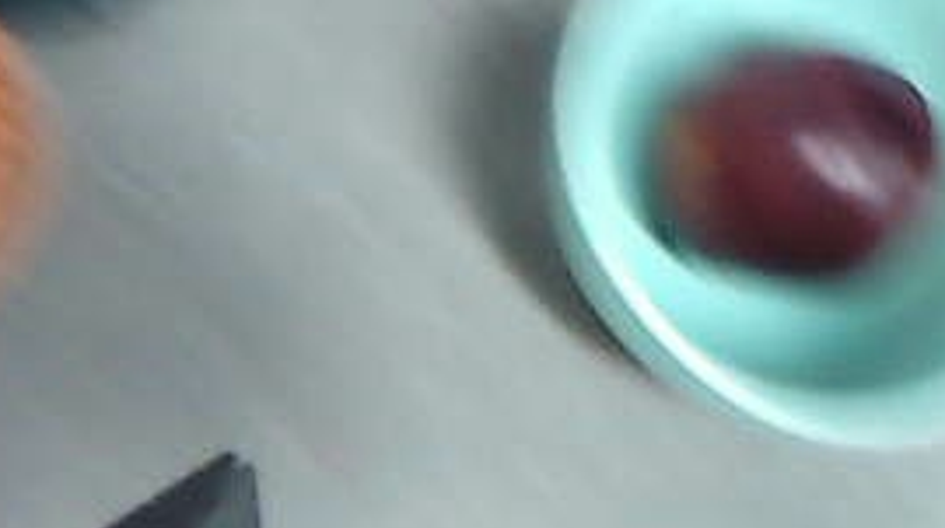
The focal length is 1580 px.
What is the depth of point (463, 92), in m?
0.373
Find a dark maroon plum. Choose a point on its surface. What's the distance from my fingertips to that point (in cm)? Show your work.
Where the fingertips would meet: at (718, 491), depth ≈ 12.3 cm
Dark maroon plum: at (792, 159), depth ≈ 33.6 cm
Ahead = object depth − fingertip depth = 33.6 − 12.3 = 21.3 cm
Right of the fingertips ≈ 1.8 cm
Down from the fingertips ≈ -1.9 cm
Straight-line distance = √(ahead² + right² + down²) = √(21.3² + 1.8² + (-1.9)²) = 21.5 cm
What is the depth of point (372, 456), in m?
0.334
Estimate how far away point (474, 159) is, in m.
0.368
